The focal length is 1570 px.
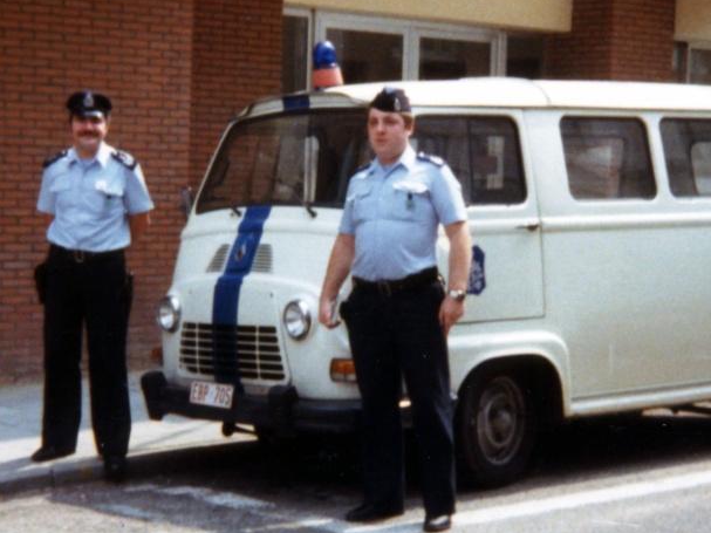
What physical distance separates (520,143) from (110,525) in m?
2.88

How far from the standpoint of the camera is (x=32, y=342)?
1166cm

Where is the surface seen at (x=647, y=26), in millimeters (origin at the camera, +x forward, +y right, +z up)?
(16249, 3026, 2492)

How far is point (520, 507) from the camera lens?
7.79 metres

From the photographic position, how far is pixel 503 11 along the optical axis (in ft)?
50.9

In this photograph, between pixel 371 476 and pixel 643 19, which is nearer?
pixel 371 476

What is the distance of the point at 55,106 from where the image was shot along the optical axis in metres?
11.6

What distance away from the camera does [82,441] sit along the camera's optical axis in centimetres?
932

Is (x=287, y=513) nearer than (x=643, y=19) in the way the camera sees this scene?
Yes

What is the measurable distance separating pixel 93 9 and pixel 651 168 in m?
4.78

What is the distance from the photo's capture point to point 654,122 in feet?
29.4

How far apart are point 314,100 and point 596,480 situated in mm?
2568

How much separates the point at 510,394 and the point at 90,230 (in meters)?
2.37

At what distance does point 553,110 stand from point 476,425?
177cm

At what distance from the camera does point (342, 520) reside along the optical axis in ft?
24.6

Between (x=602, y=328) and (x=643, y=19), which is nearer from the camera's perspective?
(x=602, y=328)

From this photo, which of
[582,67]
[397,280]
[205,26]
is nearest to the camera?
[397,280]

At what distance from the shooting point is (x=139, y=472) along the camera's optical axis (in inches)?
342

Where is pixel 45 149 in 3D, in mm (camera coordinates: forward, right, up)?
(11581, -2275, 859)

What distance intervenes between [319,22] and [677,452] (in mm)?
6223

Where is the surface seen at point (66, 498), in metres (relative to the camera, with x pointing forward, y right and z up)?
(8.07, -1.48, -1.19)

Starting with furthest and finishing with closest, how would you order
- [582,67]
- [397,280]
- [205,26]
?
[582,67]
[205,26]
[397,280]

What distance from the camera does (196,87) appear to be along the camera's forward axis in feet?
43.1
